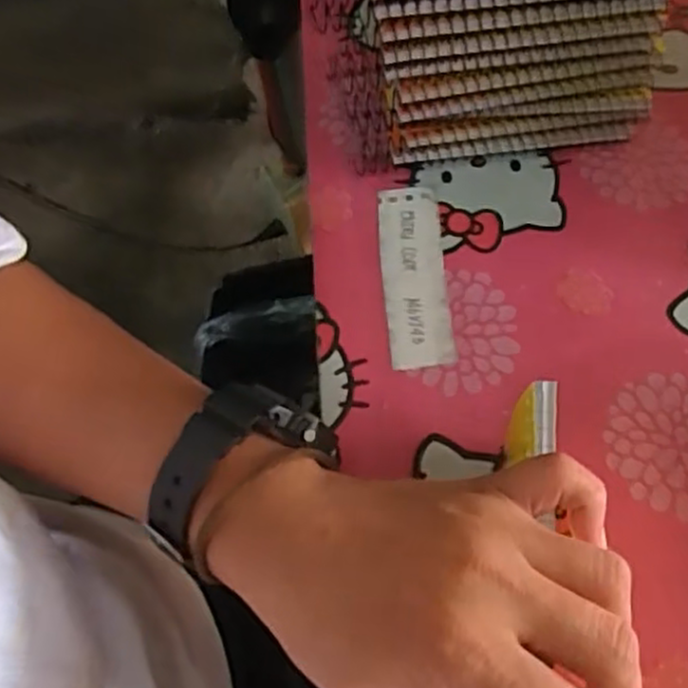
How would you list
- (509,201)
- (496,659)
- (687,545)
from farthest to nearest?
(509,201) > (687,545) > (496,659)

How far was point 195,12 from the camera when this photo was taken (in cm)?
196.0

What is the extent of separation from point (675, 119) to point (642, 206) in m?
0.068

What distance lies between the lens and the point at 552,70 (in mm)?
348

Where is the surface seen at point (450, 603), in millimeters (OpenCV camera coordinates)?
(30, 69, 198)

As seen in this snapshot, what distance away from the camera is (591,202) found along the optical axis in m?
0.378

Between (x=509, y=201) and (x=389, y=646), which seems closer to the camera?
(x=389, y=646)

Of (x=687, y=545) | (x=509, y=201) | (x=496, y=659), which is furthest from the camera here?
(x=509, y=201)

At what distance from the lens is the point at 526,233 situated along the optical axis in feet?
1.228

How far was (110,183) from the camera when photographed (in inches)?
66.03

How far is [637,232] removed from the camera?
36.4 cm

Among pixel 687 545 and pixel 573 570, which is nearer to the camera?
pixel 573 570

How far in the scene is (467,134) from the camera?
15.09 inches

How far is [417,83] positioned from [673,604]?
10.17 inches

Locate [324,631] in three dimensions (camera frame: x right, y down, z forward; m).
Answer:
(-0.004, 0.083, 0.218)

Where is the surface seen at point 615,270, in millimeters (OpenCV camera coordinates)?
(138, -37, 356)

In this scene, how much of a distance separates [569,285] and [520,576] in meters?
0.190

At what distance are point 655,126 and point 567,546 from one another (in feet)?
0.918

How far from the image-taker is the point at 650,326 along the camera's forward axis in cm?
33.9

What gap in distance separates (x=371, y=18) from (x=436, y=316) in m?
0.140

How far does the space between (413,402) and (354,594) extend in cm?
13.8

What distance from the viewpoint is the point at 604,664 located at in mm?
195

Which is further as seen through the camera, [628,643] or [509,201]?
[509,201]
